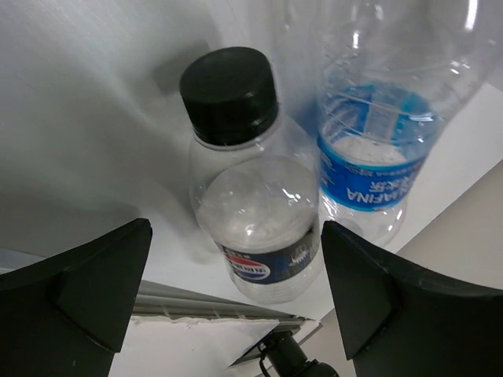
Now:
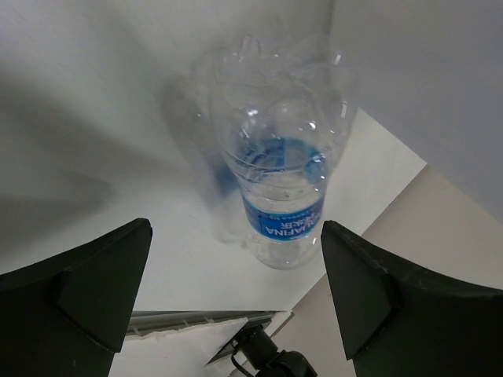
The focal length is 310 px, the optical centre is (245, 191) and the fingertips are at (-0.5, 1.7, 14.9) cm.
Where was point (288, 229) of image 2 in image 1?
[377, 194]
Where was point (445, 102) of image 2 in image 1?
out of view
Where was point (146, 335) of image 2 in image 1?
[178, 319]
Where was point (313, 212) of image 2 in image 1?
[414, 171]
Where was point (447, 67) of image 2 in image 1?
out of view
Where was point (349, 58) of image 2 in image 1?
out of view
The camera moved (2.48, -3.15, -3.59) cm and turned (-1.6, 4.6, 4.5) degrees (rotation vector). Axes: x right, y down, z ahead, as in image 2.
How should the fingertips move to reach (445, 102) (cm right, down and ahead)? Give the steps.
Match in image 1: out of view, so can't triangulate
Depth by eye ≈ 14.8 cm
Right of the camera ≈ 9.7 cm
Down from the camera ≈ -4.3 cm
Offset = (right, down, depth) − fingertips = (9.7, -4.3, 14.8) − (-0.5, 1.7, 14.9) = (10.2, -6.0, -0.1) cm
Is that point where the fingertips would close? no
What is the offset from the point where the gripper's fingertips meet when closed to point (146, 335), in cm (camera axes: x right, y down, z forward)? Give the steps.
Match in image 1: (178, 319)
Lens distortion: small
Without the rotation = (178, 319) rotated by (1.6, -4.6, -4.5) degrees = (162, 317)
Parallax in y = 317 − 335 = -18 px
Pixels from centre = 317 − 191 = 126 px
Depth = (focal length × move down − pixels from centre × move ahead) ÷ parallax = (310 × (-3.15) − 126 × (-3.59)) ÷ (-18) = (-976.5 − (-452.34)) ÷ (-18) = -524.16 ÷ (-18) = 29.1 cm
Right of the camera ≈ -9.4 cm
Down from the camera ≈ 13.7 cm
Offset = (right, down, depth) − fingertips = (-9.4, 13.7, 29.1) − (-0.5, 1.7, 14.9) = (-8.9, 12.0, 14.2) cm
Is that point where the fingertips would close? no
